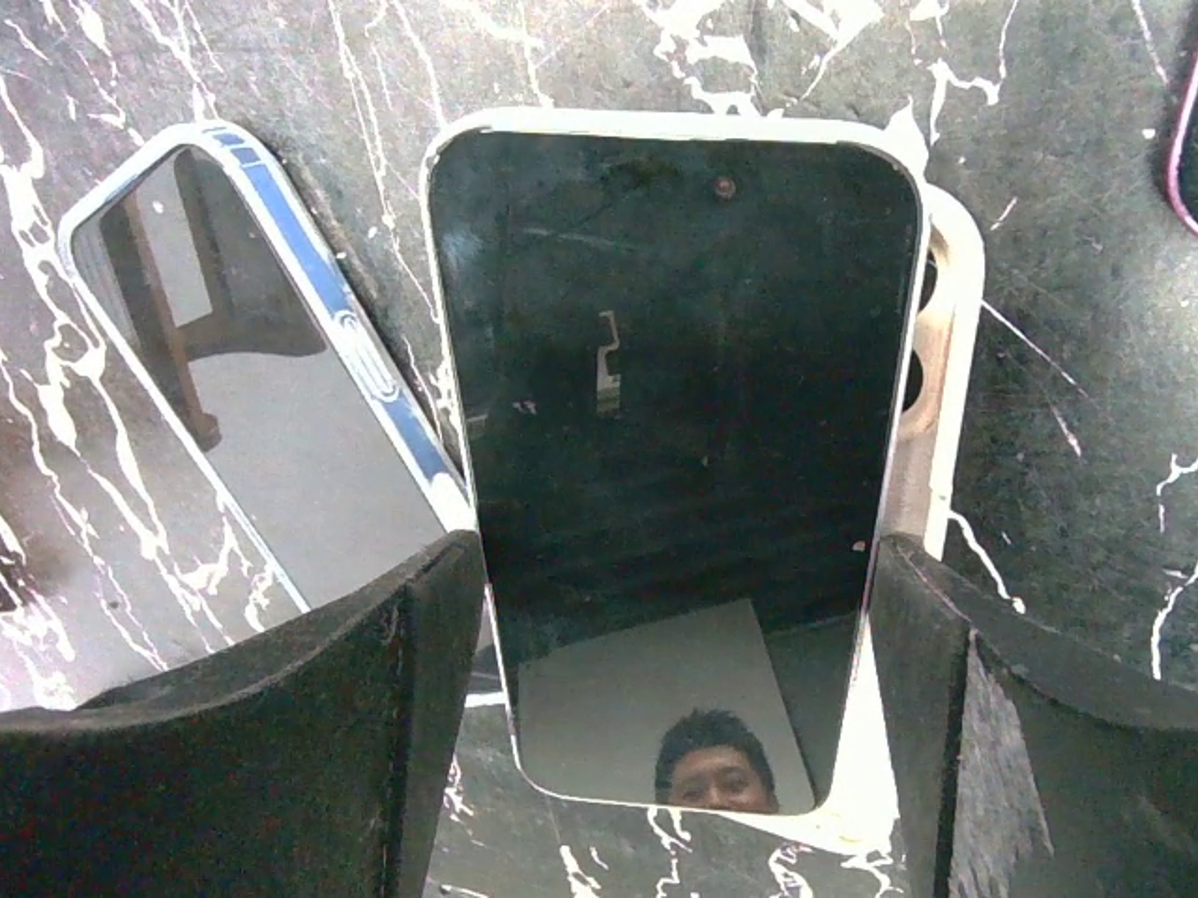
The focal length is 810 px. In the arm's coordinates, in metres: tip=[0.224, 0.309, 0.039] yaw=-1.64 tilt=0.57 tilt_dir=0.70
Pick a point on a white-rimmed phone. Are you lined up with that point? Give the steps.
White-rimmed phone: pixel (197, 260)
Going straight down, the gripper lands at: (677, 553)
Error right in the picture ≈ -0.119 m
Error up in the picture ≈ 0.042 m
Picture right, in the arm's axes = (cos(yaw), sin(yaw)) = (cos(-1.64), sin(-1.64)) = (-0.069, -0.998)
Picture up, in the arm's axes = (-sin(yaw), cos(yaw)) = (0.998, -0.069)
Move = error right · picture right + error up · picture up = -0.119 · (-0.069, -0.998) + 0.042 · (0.998, -0.069) = (0.050, 0.116) m
Target = tip + move = (0.224, 0.309) + (0.050, 0.116) = (0.274, 0.425) m
Distance to move = √(0.050² + 0.116²) = 0.126 m
Lined up (within 0.02 m)? 0.126 ≥ 0.02, so no
